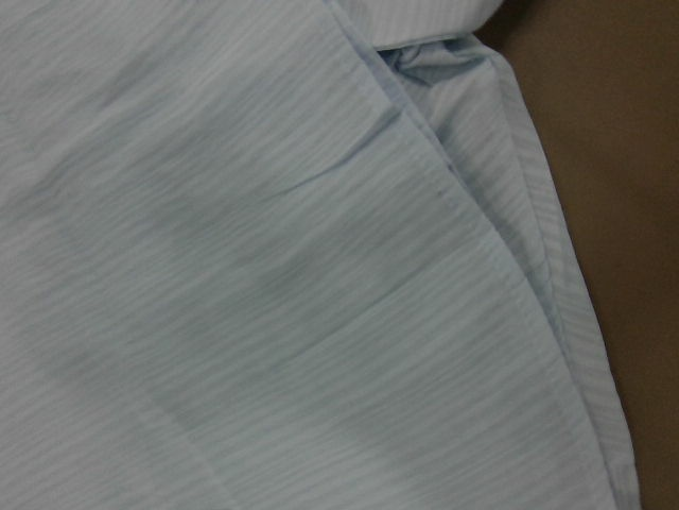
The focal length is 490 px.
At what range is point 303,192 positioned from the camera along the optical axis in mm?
196

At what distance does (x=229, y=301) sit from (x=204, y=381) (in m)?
0.04

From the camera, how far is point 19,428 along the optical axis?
0.23m

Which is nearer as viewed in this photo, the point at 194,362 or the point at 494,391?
the point at 494,391

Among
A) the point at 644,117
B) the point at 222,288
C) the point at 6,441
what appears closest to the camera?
the point at 644,117

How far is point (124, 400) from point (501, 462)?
6.31 inches

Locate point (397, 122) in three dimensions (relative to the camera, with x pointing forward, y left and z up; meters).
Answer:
(0.182, -0.021, 0.048)

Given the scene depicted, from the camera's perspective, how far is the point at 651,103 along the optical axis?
166mm

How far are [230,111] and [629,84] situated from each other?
15.0cm

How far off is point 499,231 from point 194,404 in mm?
144

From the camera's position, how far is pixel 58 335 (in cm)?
22.5

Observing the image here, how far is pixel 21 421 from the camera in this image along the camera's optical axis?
0.23m

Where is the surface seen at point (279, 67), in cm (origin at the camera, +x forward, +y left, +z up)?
(19.7, 2.5, 7.5)

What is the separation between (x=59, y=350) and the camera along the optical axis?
0.22m

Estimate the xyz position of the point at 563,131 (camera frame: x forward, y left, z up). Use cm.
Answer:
(17.4, -7.9, 4.3)

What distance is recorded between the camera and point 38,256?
9.29 inches

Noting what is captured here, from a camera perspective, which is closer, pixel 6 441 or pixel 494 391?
pixel 494 391

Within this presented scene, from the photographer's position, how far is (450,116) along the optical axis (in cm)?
17.8

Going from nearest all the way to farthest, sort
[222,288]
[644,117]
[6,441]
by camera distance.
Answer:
[644,117]
[222,288]
[6,441]

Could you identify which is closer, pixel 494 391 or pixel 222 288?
pixel 494 391

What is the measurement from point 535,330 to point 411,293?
0.05 m

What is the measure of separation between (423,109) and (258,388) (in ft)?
0.42

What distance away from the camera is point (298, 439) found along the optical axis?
0.20 metres
